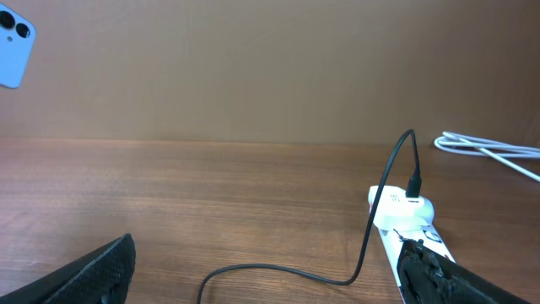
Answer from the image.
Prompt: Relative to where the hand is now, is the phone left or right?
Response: Left

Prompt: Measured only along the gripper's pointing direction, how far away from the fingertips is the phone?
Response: 19.9 centimeters

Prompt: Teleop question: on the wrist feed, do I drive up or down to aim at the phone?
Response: Up

